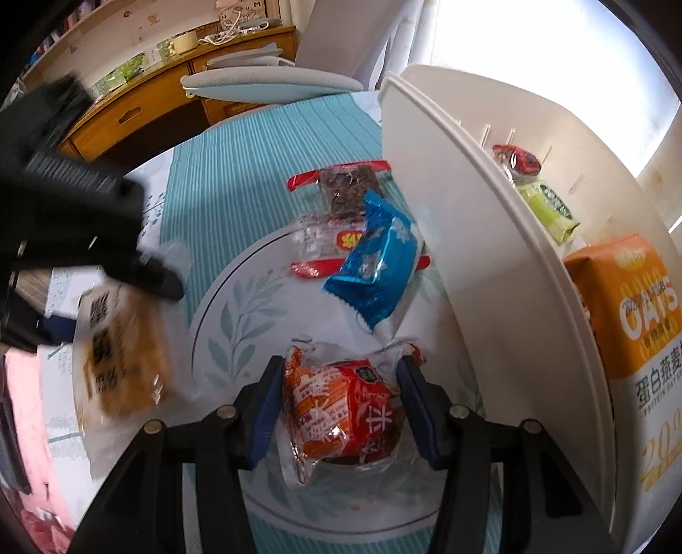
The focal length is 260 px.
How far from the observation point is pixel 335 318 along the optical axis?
144 millimetres

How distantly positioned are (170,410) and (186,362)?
0.140ft

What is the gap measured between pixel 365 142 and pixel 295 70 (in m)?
0.158

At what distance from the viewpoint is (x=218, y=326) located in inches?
5.60

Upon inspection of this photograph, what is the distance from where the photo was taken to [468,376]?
12.7cm

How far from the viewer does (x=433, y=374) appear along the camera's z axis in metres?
0.128

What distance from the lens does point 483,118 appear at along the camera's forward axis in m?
0.170

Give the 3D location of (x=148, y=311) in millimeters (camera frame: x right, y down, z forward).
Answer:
(-95, 9, 102)

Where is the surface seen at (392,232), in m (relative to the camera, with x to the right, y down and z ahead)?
(0.026, -0.032, 0.132)

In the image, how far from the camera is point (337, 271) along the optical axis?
0.476 ft

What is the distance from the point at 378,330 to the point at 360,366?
39mm

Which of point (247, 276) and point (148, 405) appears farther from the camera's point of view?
point (247, 276)

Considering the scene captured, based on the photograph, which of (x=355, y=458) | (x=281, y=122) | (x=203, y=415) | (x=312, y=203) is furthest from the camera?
(x=281, y=122)

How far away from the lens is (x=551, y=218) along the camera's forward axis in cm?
15.8

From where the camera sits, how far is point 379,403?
0.094 m

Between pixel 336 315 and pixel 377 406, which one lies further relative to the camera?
pixel 336 315

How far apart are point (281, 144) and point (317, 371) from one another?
217 millimetres

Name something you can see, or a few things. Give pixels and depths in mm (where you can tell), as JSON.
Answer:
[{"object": "cream bin", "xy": [490, 256]}, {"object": "white leaf-print cloth", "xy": [222, 341], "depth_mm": 138}, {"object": "teal striped band", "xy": [239, 171]}]
